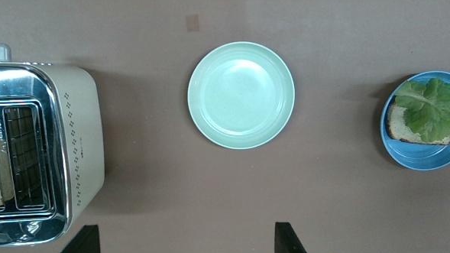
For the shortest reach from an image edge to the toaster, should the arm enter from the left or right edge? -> left
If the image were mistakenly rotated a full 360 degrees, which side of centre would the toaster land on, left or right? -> left
